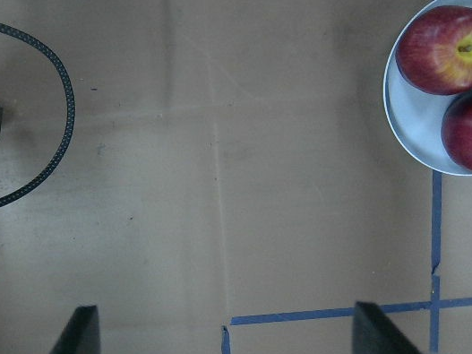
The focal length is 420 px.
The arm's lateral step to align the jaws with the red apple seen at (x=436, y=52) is 20 cm to the right.
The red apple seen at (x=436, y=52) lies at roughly 36 cm from the camera.
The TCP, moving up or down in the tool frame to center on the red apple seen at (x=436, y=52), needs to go 13 cm up.
